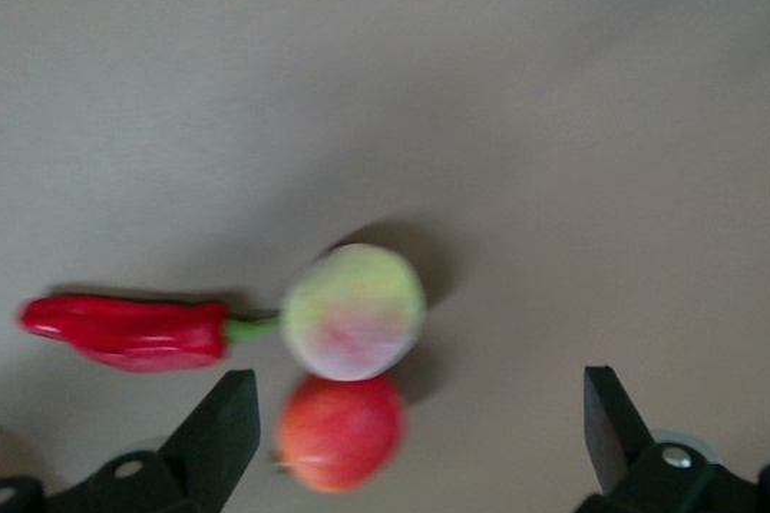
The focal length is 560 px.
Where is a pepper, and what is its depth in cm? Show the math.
Position in the image: (141, 337)
Endpoints: (25, 328), (240, 340)
Size in pixels = sqrt((240 - 25)^2 + (340 - 328)^2) = 215 px
Actual size ≈ 13.2 cm
Distance = focal length * actual size / size in pixels = 560 * 13.2 / 215 = 34.4 cm
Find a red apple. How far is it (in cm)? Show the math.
Position in the image: (341, 427)
Endpoints: (277, 434), (402, 434)
Size in pixels = 402 - 277 = 125 px
Actual size ≈ 7.7 cm
Distance = focal length * actual size / size in pixels = 560 * 7.7 / 125 = 34.5 cm
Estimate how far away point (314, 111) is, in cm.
31.8
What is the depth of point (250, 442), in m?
0.144
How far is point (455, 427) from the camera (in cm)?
40.4
